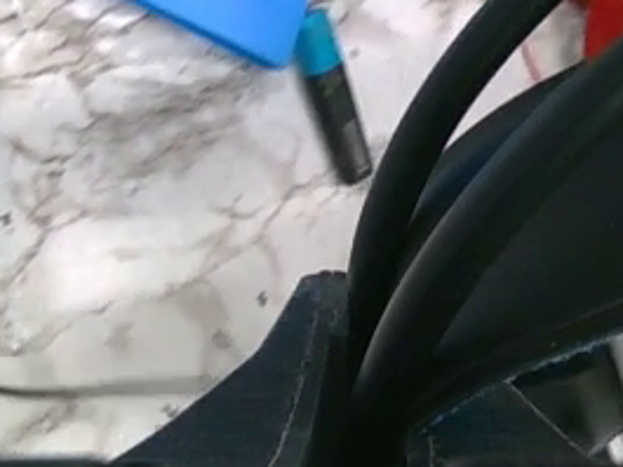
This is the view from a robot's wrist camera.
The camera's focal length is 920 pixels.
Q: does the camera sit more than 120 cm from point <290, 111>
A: No
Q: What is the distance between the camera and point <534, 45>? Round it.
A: About 66 cm
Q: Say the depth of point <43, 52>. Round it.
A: About 44 cm
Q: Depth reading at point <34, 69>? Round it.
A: About 44 cm
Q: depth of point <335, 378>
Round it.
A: About 10 cm
